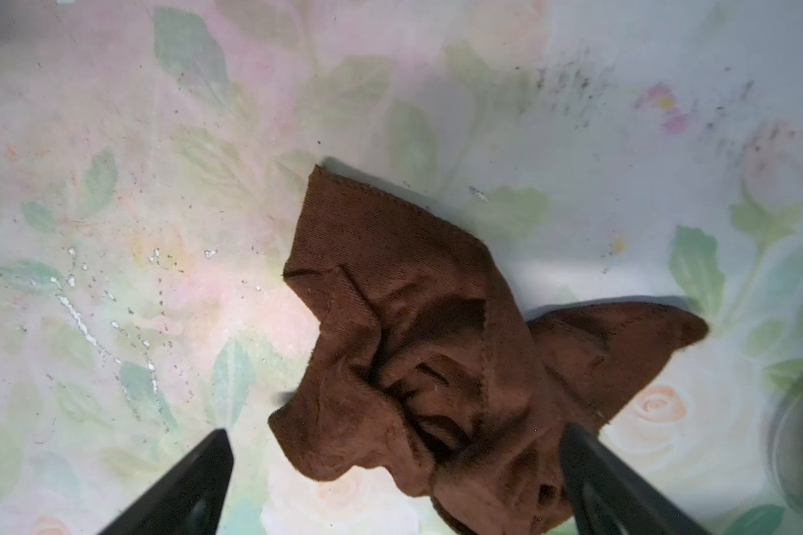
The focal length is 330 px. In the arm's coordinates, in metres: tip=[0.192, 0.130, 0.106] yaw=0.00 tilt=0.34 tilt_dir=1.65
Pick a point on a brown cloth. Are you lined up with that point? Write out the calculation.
Brown cloth: pixel (443, 392)
Going straight down, the gripper lands at: (390, 322)
Gap right in the image ~ 0.030 m
Gap up in the image ~ -0.035 m
Image right, in the arm's axes = (cos(yaw), sin(yaw)) = (cos(0.00), sin(0.00)) = (1.000, 0.000)
Image up, in the arm's axes = (-sin(yaw), cos(yaw)) = (0.000, 1.000)
Move = gap right * image right + gap up * image up = 0.030 * (1.000, 0.000) + (-0.035) * (0.000, 1.000) = (0.030, -0.035) m
Goal = tip + move = (0.192, 0.130) + (0.030, -0.035) = (0.222, 0.095) m
Length of the move = sqrt(0.030**2 + (-0.035)**2) = 0.046 m
Lined up (within 0.02 m)? 0.046 >= 0.02, so no
